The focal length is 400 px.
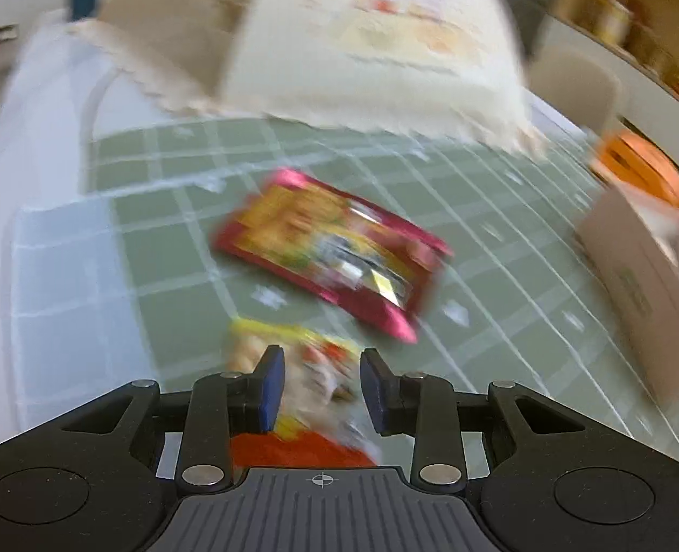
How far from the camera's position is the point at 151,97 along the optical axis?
0.324m

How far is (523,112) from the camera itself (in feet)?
1.405

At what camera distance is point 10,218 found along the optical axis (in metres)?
0.197

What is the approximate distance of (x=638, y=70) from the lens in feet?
3.041

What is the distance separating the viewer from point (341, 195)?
11.00 inches

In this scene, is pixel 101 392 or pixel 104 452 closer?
pixel 104 452

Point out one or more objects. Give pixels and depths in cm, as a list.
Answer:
- pink open box (665, 277): 24.2 cm
- red snack bag (331, 250): 22.8 cm
- cream dome-shaped food cover (374, 19): 33.7 cm
- green checked tablecloth (169, 250): 21.8 cm

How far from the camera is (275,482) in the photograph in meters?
0.061

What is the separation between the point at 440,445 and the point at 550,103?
1395 mm

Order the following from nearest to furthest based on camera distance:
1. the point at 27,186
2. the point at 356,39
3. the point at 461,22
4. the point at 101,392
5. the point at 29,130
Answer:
the point at 101,392 → the point at 27,186 → the point at 29,130 → the point at 356,39 → the point at 461,22

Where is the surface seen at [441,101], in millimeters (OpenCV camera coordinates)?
(108, -182, 385)

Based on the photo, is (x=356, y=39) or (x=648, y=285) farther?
(x=356, y=39)

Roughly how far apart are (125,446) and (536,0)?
1.748 metres

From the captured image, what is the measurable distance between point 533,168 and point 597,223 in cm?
12.8

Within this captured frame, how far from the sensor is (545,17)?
1.141 meters

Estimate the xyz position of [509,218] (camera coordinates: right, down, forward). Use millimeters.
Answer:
(151, -50, 331)

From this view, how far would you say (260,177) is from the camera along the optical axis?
27.9 centimetres

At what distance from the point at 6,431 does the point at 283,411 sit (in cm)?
13.2
